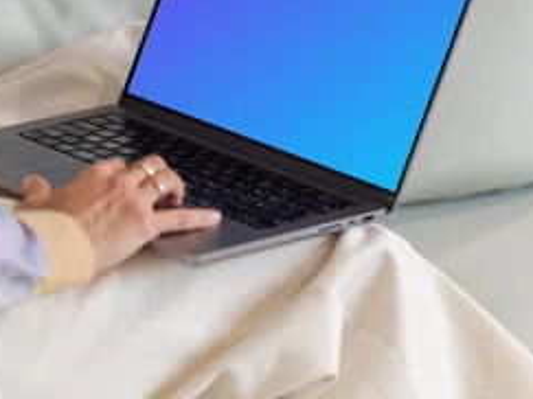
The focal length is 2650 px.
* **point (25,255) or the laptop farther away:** the laptop
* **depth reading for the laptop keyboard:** 1.8 m
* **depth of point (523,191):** 2.1 m
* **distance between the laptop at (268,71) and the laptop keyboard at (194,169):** 0.1 m
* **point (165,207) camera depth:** 1.7 m
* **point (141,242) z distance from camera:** 1.6 m
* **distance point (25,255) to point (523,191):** 0.6 m
